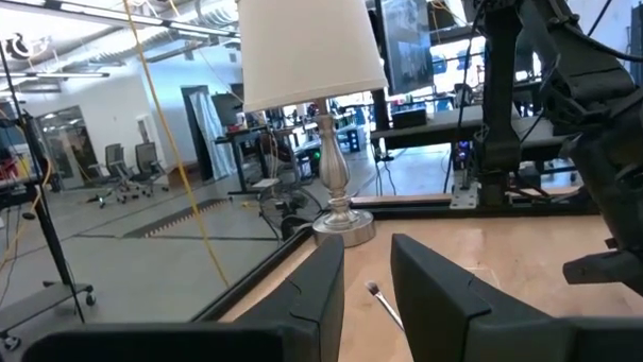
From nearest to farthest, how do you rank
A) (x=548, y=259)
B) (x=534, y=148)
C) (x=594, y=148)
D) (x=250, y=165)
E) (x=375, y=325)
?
(x=594, y=148), (x=375, y=325), (x=548, y=259), (x=534, y=148), (x=250, y=165)

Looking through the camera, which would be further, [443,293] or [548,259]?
[548,259]

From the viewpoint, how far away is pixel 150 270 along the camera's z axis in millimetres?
3002

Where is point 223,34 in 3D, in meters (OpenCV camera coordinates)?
(-1.583, -2.378, 5.636)

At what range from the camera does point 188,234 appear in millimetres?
3730

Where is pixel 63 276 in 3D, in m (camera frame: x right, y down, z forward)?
(-2.061, 0.764, 2.763)

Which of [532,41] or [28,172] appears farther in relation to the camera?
[28,172]

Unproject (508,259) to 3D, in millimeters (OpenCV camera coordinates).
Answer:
(279, 117, 501)

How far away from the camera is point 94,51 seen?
18.712ft

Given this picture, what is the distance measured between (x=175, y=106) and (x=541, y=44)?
6211mm

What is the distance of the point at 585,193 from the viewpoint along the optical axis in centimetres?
60.1

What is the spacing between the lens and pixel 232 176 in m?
5.924

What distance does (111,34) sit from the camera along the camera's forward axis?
5681 mm

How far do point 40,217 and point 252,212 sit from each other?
2.043 meters

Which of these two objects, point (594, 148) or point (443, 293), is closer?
point (443, 293)

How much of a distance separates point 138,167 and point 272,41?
6.203 m

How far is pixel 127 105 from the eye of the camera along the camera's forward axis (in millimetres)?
5977

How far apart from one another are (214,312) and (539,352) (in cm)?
50.1

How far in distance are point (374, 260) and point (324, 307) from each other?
534 mm

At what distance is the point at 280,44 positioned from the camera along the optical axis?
54.2 cm

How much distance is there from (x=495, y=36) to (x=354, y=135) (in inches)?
196.08

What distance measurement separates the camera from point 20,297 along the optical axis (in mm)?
2846

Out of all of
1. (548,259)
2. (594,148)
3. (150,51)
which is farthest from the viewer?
(150,51)
